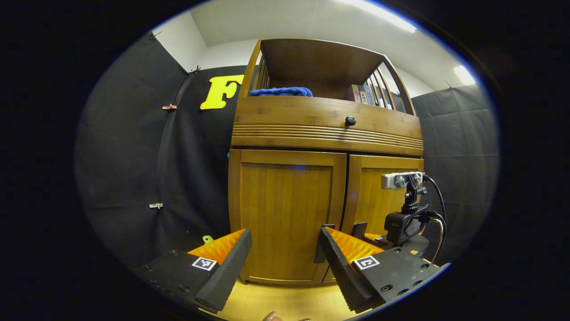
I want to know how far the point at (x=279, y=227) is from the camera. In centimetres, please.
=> around 32.6cm
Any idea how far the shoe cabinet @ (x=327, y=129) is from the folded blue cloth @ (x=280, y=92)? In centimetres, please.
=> around 20.6cm
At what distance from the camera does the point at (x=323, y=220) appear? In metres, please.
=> around 0.323m
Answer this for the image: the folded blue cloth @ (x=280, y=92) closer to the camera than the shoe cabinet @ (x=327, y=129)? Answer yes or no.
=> no
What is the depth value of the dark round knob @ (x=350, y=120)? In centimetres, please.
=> around 30.2cm
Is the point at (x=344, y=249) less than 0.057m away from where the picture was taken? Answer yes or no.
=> no
